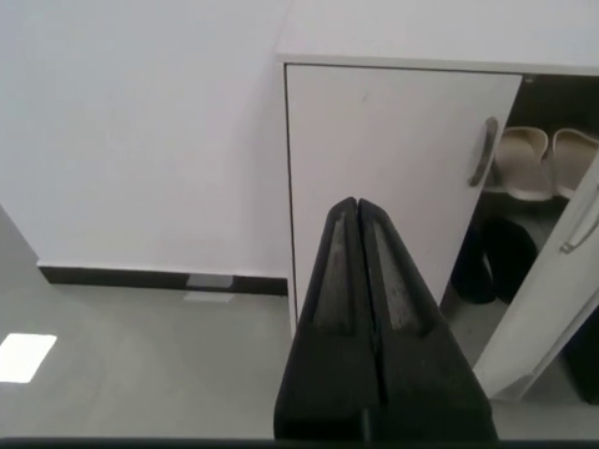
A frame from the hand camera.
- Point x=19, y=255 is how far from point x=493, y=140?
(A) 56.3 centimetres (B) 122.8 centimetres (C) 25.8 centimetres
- B
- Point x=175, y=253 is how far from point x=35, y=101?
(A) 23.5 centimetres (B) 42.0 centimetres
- B
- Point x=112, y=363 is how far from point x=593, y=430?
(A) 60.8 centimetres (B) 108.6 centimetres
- B
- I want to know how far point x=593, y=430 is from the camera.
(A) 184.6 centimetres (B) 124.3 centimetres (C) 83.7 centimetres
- C
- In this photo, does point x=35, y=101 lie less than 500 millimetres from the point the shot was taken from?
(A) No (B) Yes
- A
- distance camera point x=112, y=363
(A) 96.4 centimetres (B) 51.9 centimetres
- A
